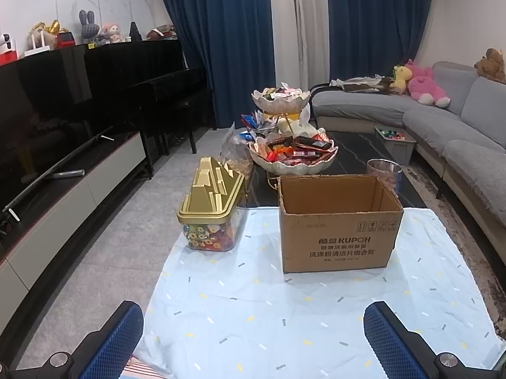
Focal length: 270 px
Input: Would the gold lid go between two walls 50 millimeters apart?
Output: no
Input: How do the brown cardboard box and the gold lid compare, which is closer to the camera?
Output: the brown cardboard box
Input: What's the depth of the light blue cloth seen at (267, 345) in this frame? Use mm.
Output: ~425 millimeters
